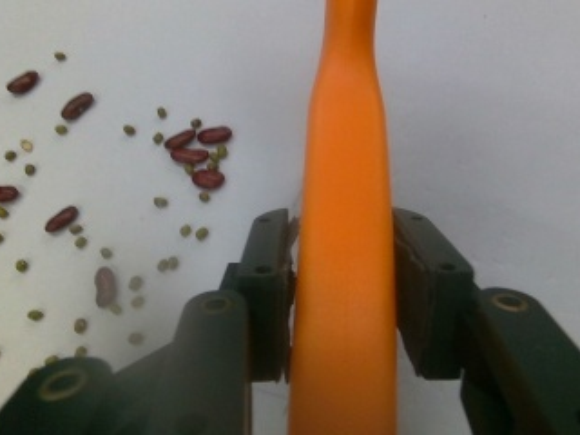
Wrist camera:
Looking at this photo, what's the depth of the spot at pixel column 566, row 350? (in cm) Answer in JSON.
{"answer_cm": 5.3}
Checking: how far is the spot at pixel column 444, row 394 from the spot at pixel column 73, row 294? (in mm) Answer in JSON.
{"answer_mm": 148}
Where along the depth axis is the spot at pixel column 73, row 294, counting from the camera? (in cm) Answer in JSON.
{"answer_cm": 16.3}
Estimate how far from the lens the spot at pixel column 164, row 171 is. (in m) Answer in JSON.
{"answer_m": 0.183}
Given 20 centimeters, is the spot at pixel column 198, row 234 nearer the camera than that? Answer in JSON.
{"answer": true}
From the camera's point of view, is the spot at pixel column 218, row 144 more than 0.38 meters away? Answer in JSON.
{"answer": false}
